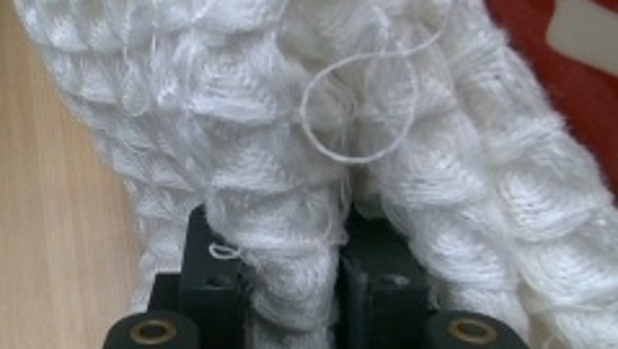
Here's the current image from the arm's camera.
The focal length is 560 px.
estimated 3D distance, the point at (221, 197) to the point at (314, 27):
0.03 metres.
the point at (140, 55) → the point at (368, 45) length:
0.04 metres.
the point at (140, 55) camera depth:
0.09 metres.
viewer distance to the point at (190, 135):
0.08 metres.
